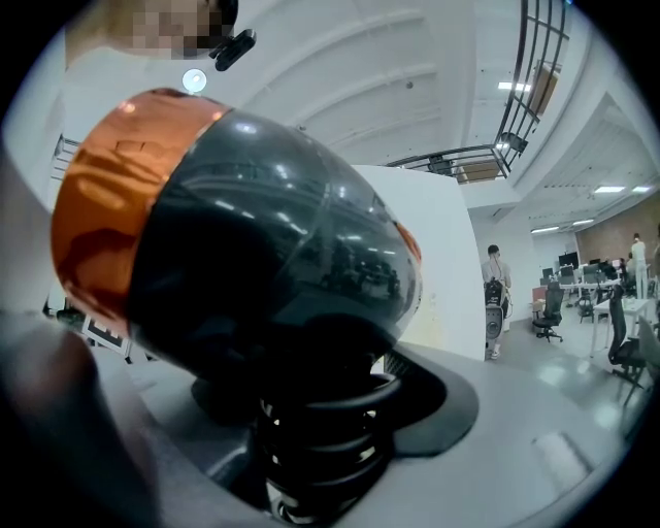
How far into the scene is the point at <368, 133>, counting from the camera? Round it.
141in.
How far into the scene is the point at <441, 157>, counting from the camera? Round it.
100in.
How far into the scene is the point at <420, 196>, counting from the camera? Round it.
43in.
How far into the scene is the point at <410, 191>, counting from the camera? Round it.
45in.
